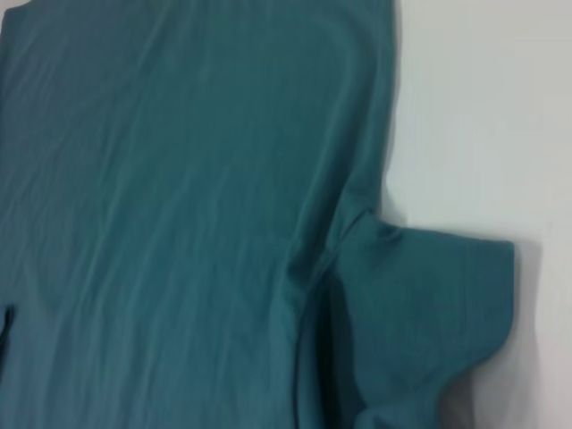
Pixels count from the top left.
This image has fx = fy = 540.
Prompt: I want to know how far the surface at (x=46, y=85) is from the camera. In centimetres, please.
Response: 58.2 centimetres, roughly.

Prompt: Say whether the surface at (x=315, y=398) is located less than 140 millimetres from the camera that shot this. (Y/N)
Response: N.

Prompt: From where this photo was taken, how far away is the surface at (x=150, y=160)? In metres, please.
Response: Around 0.421 metres.

